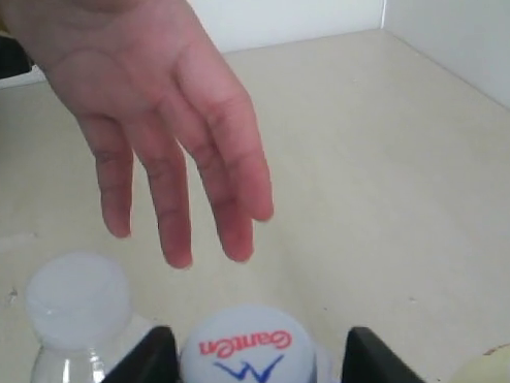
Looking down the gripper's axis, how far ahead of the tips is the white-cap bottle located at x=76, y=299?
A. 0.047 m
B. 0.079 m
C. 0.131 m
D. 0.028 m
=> A.
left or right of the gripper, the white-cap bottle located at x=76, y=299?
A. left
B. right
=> A.
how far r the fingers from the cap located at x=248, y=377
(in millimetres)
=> 8 mm
